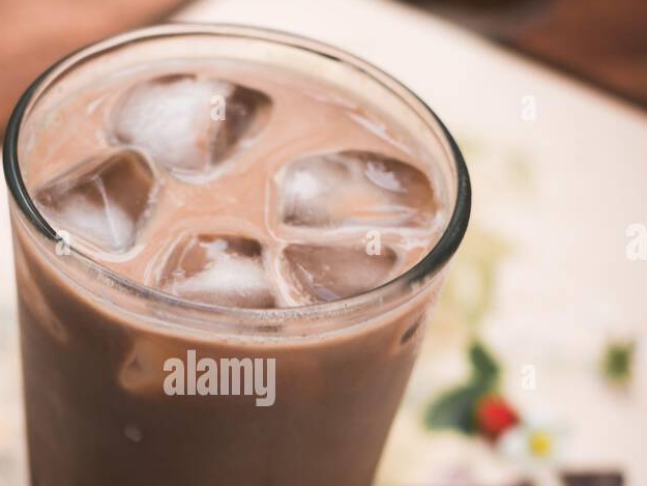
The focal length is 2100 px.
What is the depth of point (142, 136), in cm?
37.5
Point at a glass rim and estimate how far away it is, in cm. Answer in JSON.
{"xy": [222, 311], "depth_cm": 33.4}
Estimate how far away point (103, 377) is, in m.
0.36
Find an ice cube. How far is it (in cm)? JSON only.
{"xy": [188, 120], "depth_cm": 37.7}
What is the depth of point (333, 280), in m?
0.36
